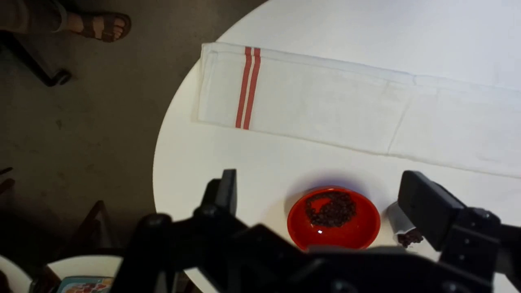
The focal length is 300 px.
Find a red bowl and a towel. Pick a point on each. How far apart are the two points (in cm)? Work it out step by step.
Red bowl: pixel (353, 235), depth ≈ 59.3 cm
Towel: pixel (440, 121), depth ≈ 49.2 cm
Gap across the image ≈ 24.5 cm
Depth gap = 59.3 - 49.2 = 10.1 cm
Total distance = sqrt(gap across the image^2 + depth gap^2) = sqrt(24.5^2 + 10.1^2) = 26.5 cm
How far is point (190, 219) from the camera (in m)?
0.119
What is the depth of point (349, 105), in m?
0.495
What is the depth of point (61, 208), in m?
1.737
